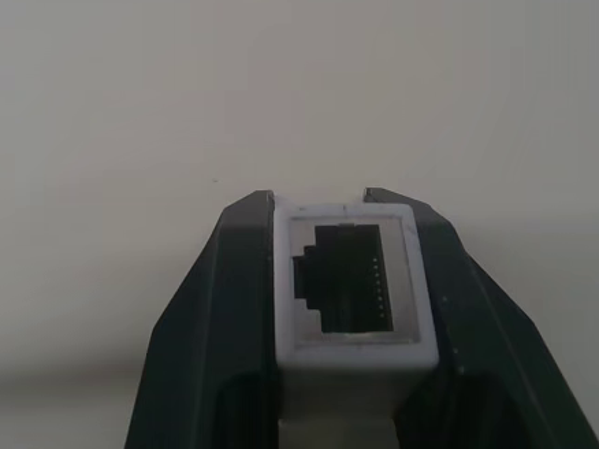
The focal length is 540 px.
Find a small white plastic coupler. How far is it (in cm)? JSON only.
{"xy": [346, 285], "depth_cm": 7.0}
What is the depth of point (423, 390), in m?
0.065
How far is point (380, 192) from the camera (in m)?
0.104
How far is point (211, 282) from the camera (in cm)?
6.8
